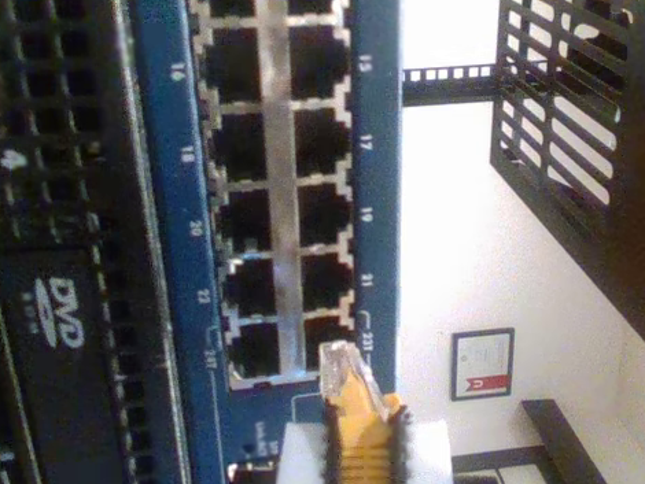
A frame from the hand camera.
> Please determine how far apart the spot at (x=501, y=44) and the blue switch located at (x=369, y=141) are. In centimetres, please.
43.4cm
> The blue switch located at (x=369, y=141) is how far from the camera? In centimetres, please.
15.1cm
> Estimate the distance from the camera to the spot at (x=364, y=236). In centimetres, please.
15.9cm
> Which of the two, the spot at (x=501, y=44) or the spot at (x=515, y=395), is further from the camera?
The spot at (x=515, y=395)
